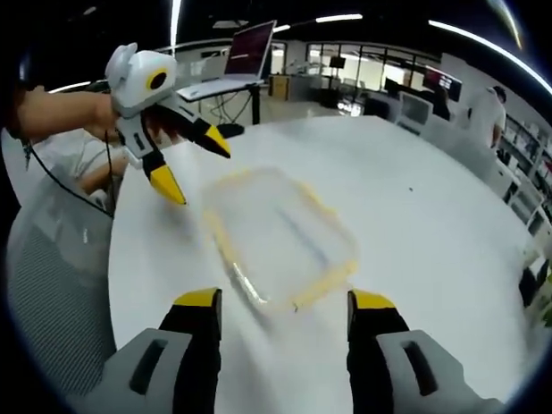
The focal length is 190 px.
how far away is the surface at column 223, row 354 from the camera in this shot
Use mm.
about 137 millimeters
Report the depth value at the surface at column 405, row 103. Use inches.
about 59.3 inches
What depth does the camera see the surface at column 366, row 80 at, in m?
about 3.714 meters
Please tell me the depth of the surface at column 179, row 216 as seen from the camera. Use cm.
about 27.4 centimeters
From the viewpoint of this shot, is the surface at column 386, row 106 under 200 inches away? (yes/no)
yes
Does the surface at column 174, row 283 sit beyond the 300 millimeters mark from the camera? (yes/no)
no
